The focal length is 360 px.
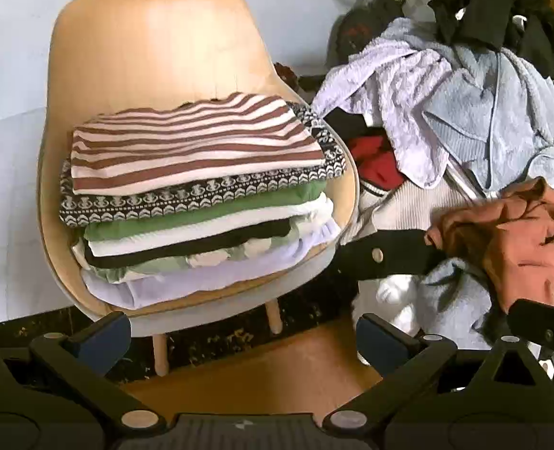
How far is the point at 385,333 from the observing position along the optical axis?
0.365 ft

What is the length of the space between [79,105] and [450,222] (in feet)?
2.177

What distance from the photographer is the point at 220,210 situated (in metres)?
0.471

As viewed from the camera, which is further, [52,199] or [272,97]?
[272,97]

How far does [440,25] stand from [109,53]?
2.042 feet

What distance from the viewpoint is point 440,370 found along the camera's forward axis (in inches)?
3.05

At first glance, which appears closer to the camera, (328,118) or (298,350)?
(328,118)

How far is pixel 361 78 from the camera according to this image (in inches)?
24.71

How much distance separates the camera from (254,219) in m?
0.496

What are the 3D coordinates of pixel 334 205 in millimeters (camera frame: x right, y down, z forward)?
(93, -31, 577)

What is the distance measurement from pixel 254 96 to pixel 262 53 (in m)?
0.147

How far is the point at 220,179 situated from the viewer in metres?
0.462

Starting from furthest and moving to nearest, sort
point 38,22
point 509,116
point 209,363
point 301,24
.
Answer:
point 301,24 > point 38,22 > point 209,363 > point 509,116

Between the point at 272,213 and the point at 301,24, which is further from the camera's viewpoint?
the point at 301,24

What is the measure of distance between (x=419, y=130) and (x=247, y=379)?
673mm

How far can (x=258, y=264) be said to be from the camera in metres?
0.529

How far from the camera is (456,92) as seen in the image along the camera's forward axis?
1.701 ft

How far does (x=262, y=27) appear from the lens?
159.4 centimetres

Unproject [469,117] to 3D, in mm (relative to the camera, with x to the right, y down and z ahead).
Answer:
(322, -177, 513)

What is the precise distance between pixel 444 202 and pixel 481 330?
0.720 ft

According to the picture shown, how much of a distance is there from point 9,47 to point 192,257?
142.0 cm

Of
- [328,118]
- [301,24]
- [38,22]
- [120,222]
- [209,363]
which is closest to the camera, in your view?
[120,222]

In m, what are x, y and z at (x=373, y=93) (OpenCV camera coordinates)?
(0.184, -0.246, 0.623)
